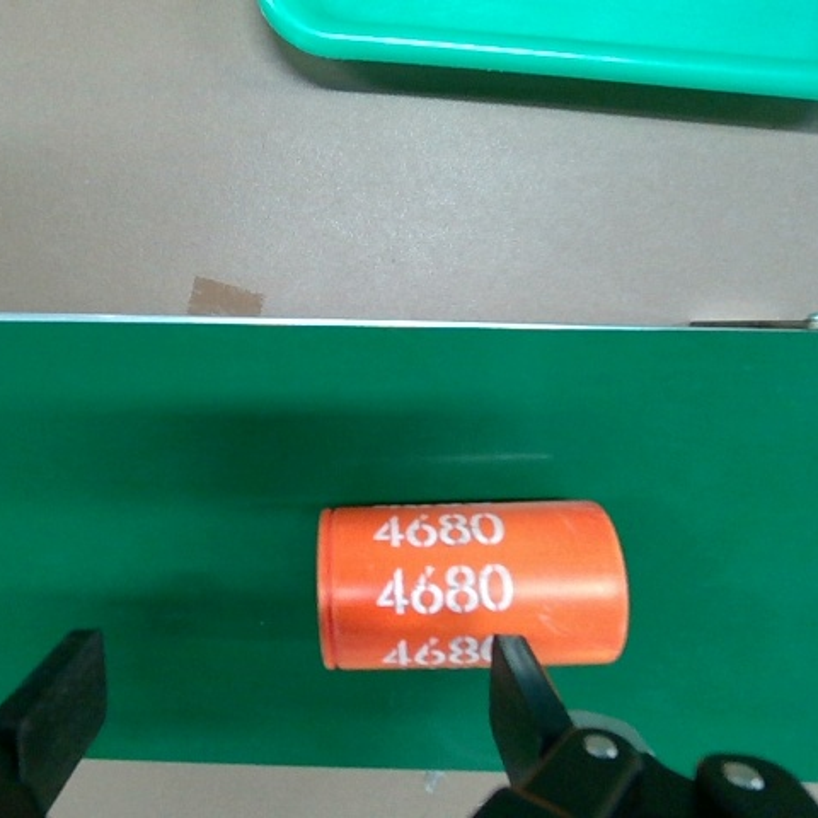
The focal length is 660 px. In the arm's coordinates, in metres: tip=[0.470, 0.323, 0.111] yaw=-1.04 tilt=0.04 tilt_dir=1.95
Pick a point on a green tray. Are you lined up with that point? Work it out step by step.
Green tray: pixel (806, 50)
Going straight down, the gripper lands at: (317, 582)
Offset right in the image ≈ 0.185 m
Offset up in the image ≈ 0.185 m
Image right, in the arm's axes = (cos(yaw), sin(yaw)) = (cos(-1.04), sin(-1.04)) = (0.506, -0.862)
Image up, in the arm's axes = (-sin(yaw), cos(yaw)) = (0.862, 0.506)
Move = offset right × image right + offset up × image up = 0.185 × (0.506, -0.862) + 0.185 × (0.862, 0.506) = (0.253, -0.066) m
New position = tip + move = (0.470, 0.323) + (0.253, -0.066) = (0.723, 0.257) m
Length of the move = √(0.253² + (-0.066)²) = 0.261 m
Lined up (within 0.02 m)? 0.261 ≥ 0.02, so no
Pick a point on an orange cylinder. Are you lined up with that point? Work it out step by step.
Orange cylinder: pixel (420, 583)
Going straight down, the gripper lands at: (317, 582)
Offset right in the image ≈ 0.030 m
Offset up in the image ≈ 0.014 m
Image right, in the arm's axes = (cos(yaw), sin(yaw)) = (cos(-1.04), sin(-1.04)) = (0.506, -0.862)
Image up, in the arm's axes = (-sin(yaw), cos(yaw)) = (0.862, 0.506)
Move = offset right × image right + offset up × image up = 0.030 × (0.506, -0.862) + 0.014 × (0.862, 0.506) = (0.027, -0.019) m
New position = tip + move = (0.470, 0.323) + (0.027, -0.019) = (0.497, 0.304) m
Length of the move = √(0.027² + (-0.019)²) = 0.033 m
Lined up (within 0.02 m)? 0.033 ≥ 0.02, so no
